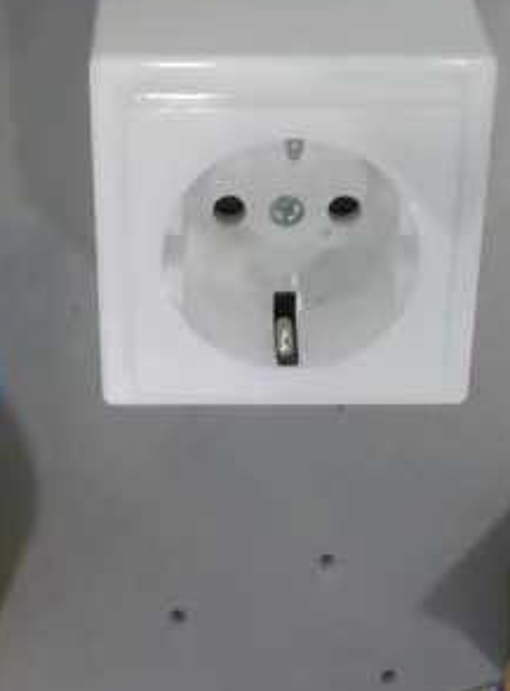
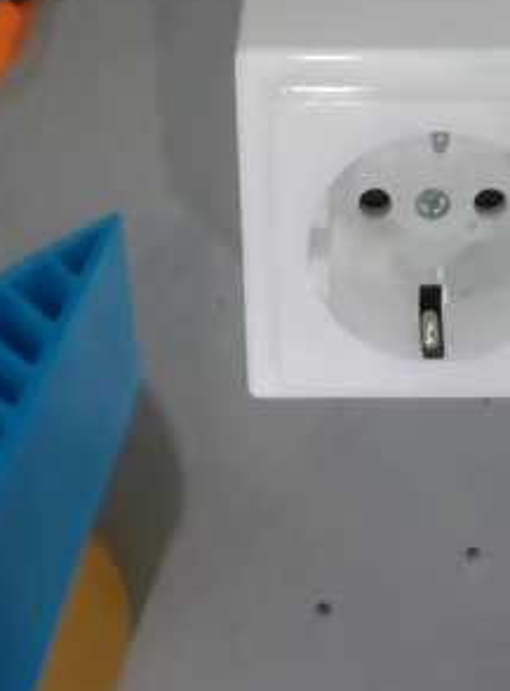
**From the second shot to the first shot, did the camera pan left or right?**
Right.

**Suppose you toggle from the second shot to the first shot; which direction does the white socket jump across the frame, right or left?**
Left.

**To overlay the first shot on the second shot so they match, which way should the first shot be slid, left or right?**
Right.

